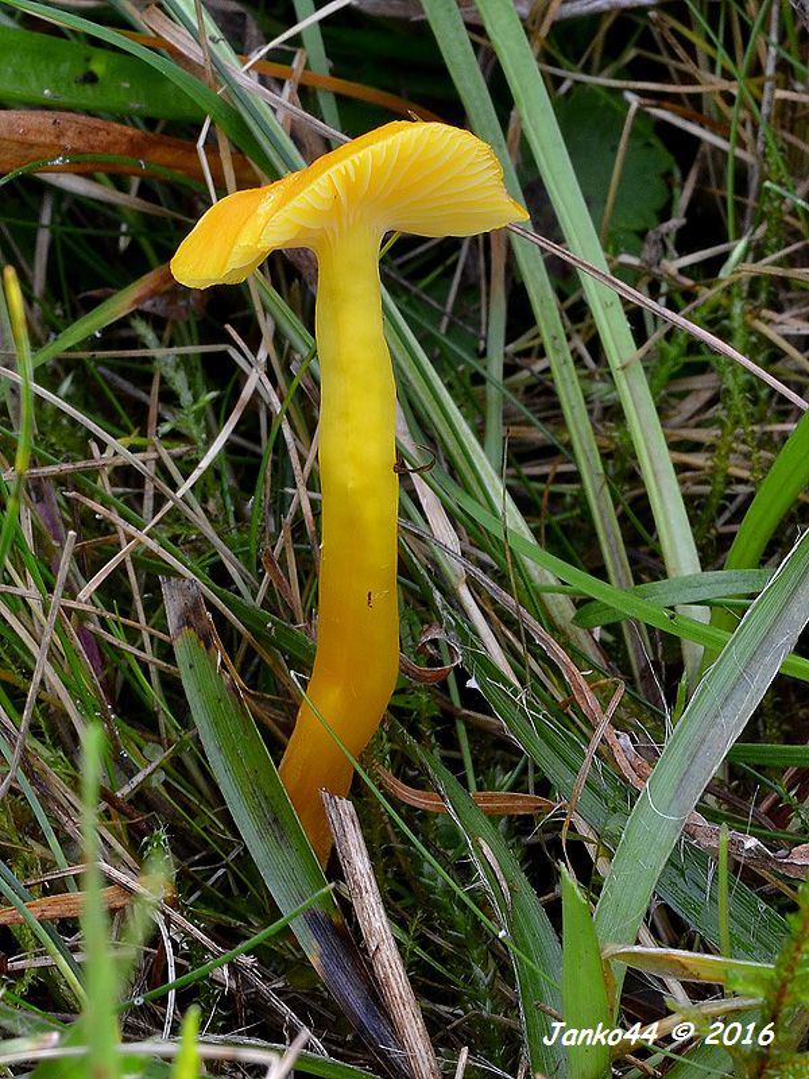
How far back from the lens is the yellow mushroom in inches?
Somewhere near 5.8 inches.
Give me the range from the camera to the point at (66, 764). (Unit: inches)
About 6.4 inches from the camera.
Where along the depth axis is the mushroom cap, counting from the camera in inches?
It's roughly 5.7 inches from the lens.
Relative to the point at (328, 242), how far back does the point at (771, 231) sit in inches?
2.0 inches more distance.
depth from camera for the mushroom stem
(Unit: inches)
About 6.0 inches.
